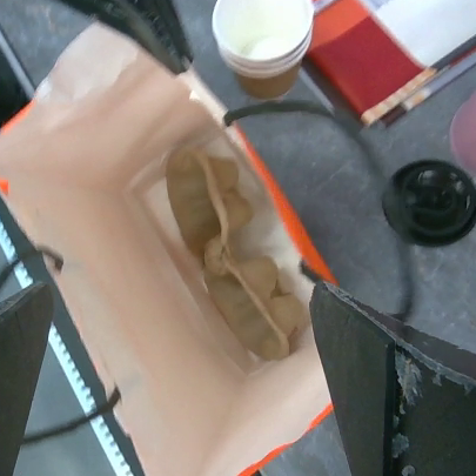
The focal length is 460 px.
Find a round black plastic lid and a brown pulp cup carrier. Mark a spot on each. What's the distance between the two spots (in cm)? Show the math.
Round black plastic lid: pixel (430, 198), depth ≈ 44.5 cm
Brown pulp cup carrier: pixel (261, 312), depth ≈ 39.5 cm
Offset across the image ≈ 20.1 cm
Depth offset = 44.5 − 39.5 = 5.0 cm
Distance = √(offset across the image² + depth offset²) = √(20.1² + 5.0²) = 20.7 cm
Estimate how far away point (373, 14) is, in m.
0.505
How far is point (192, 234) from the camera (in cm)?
43.8
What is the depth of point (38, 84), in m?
0.580
